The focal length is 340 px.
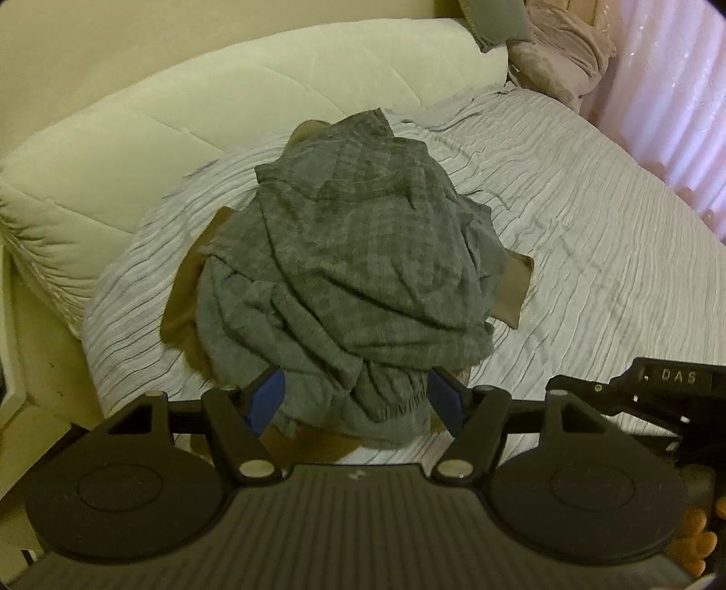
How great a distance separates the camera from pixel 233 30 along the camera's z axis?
1.497 feet

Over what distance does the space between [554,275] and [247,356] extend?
476 mm

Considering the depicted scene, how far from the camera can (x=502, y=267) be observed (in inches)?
16.91

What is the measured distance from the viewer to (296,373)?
25.5 centimetres

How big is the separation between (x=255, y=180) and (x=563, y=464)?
1.469ft

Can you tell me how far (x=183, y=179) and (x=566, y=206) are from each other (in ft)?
2.323

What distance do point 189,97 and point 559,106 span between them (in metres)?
1.110

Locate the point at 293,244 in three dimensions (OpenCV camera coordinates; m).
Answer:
(-0.050, -0.039, 0.260)

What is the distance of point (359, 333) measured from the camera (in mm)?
231

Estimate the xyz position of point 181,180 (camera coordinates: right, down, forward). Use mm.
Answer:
(-258, -167, 428)

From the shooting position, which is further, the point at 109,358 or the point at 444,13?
the point at 444,13

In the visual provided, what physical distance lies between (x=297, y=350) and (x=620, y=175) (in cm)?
102.6

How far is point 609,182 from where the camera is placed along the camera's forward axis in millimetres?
696

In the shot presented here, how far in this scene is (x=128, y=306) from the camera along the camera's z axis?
36.5 centimetres

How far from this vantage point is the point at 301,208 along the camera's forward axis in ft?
0.936

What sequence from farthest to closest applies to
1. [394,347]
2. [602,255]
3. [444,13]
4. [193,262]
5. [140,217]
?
1. [444,13]
2. [602,255]
3. [140,217]
4. [193,262]
5. [394,347]

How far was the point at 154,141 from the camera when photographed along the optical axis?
390 mm

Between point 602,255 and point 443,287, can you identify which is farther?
point 602,255

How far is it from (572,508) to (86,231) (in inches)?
21.95

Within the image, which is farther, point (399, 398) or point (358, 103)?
point (358, 103)

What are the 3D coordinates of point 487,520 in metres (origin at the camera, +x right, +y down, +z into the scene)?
(0.022, 0.039, 0.046)

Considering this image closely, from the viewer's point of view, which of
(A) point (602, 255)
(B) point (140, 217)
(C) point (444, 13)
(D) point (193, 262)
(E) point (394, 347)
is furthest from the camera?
(C) point (444, 13)

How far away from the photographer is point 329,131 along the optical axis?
0.358 m
